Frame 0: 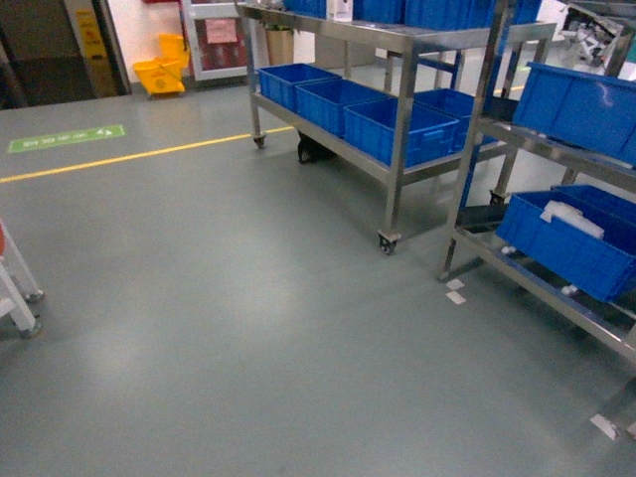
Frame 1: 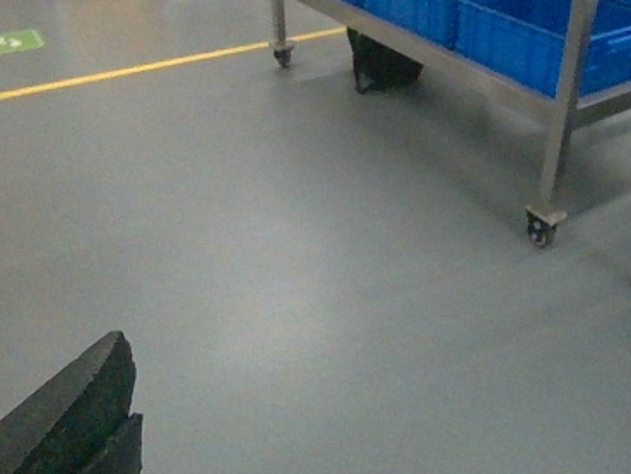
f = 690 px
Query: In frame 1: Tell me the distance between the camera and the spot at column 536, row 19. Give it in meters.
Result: around 1.98 m
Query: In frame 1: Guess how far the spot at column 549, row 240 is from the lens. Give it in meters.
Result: around 1.79 m
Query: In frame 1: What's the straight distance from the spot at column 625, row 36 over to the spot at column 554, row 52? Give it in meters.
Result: around 0.19 m
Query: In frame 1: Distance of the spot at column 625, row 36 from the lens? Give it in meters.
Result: around 1.60 m
